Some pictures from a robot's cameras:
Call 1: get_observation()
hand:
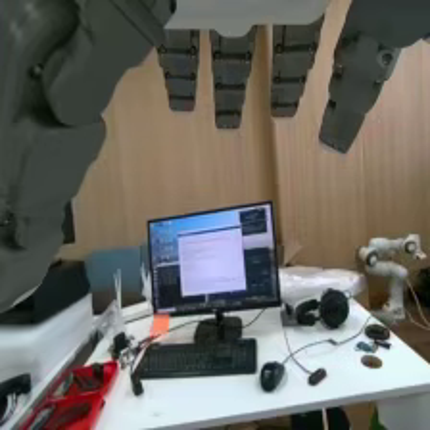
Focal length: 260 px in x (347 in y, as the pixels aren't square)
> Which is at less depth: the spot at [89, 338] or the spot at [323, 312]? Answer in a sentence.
When the spot at [89, 338] and the spot at [323, 312] are compared by distance to the camera, the closer is the spot at [323, 312].
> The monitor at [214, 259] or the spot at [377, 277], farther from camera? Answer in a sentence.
Of the monitor at [214, 259] and the spot at [377, 277], the camera is farther from the spot at [377, 277].
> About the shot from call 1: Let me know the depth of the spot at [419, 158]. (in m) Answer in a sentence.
The camera sees the spot at [419, 158] at a depth of 2.61 m.
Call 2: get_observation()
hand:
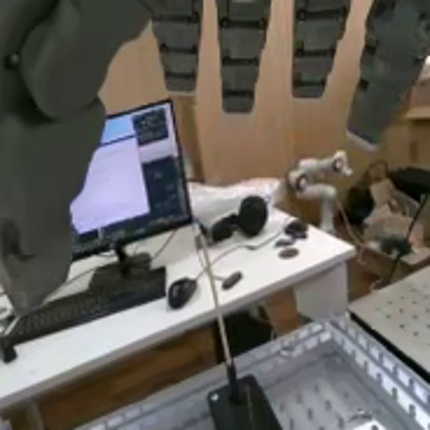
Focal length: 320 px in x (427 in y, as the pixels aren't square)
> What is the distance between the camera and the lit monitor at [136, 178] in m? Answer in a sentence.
The distance from the camera to the lit monitor at [136, 178] comes out to 1.05 m.
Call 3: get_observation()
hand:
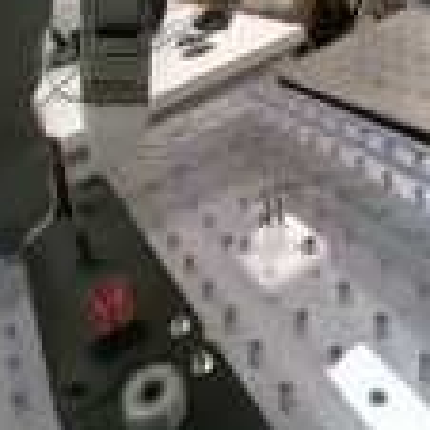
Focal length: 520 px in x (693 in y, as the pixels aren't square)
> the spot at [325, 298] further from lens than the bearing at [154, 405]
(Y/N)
Y
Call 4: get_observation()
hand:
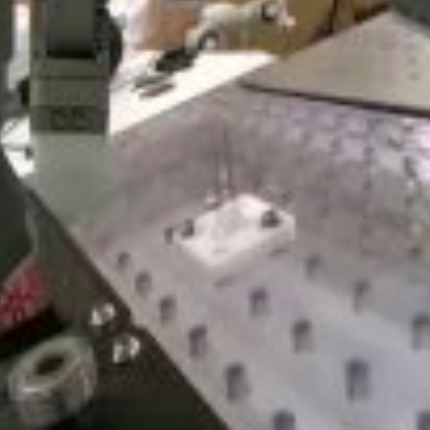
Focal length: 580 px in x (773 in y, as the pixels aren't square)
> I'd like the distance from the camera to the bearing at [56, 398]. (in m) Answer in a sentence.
The distance between the lens and the bearing at [56, 398] is 0.15 m.
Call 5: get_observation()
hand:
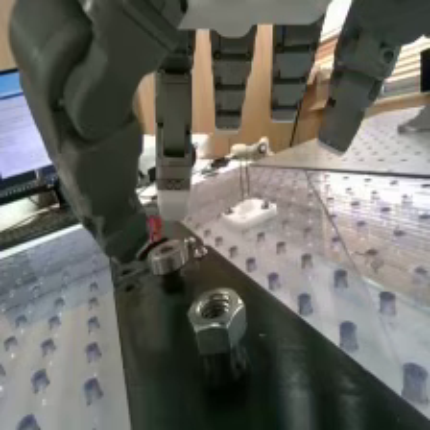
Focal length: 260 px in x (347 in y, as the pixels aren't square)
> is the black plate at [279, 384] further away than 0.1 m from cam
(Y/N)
N
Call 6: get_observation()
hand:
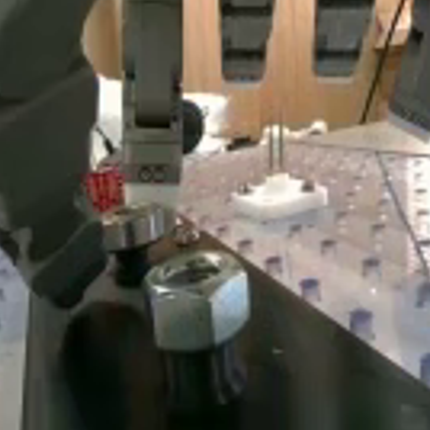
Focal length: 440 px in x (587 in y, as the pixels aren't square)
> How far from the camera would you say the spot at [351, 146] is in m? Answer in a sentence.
The depth of the spot at [351, 146] is 0.39 m.
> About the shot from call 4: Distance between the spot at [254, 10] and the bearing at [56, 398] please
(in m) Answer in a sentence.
The spot at [254, 10] and the bearing at [56, 398] are 2.76 m apart.
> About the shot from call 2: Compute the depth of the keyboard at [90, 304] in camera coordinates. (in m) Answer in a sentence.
Looking through the camera, the keyboard at [90, 304] is about 0.91 m away.
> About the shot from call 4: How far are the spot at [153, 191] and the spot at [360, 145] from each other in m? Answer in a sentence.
The segment joining the spot at [153, 191] and the spot at [360, 145] has a length of 0.11 m.
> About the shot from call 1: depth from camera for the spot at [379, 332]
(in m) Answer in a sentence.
The picture puts the spot at [379, 332] at a depth of 0.92 m.
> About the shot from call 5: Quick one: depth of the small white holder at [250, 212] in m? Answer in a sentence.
Looking through the camera, the small white holder at [250, 212] is about 0.23 m away.
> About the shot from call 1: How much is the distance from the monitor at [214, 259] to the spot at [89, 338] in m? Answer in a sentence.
A string stretched from the monitor at [214, 259] to the spot at [89, 338] would measure 0.70 m.
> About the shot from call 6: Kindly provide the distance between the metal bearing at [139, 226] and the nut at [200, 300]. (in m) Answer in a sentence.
The segment joining the metal bearing at [139, 226] and the nut at [200, 300] has a length of 0.07 m.
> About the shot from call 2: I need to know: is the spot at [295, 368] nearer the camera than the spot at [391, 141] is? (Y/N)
Y
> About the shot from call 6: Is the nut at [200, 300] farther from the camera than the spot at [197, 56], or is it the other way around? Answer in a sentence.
Of the nut at [200, 300] and the spot at [197, 56], the more remote from the camera is the spot at [197, 56].
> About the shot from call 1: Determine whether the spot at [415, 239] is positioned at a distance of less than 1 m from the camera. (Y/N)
N
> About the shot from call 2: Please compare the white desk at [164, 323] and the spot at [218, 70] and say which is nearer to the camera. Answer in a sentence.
Of the spot at [218, 70] and the white desk at [164, 323], the one nearer the lens is the white desk at [164, 323].
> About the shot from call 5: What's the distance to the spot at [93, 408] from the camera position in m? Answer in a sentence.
The spot at [93, 408] is at a depth of 0.10 m.
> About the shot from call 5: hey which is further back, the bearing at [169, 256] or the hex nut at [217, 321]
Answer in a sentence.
Comparing the bearing at [169, 256] with the hex nut at [217, 321], the object at greater depth is the bearing.
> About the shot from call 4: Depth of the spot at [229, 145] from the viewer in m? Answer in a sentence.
Along the camera's viewing axis, the spot at [229, 145] is 0.35 m out.
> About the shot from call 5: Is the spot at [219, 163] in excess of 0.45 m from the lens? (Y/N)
Y
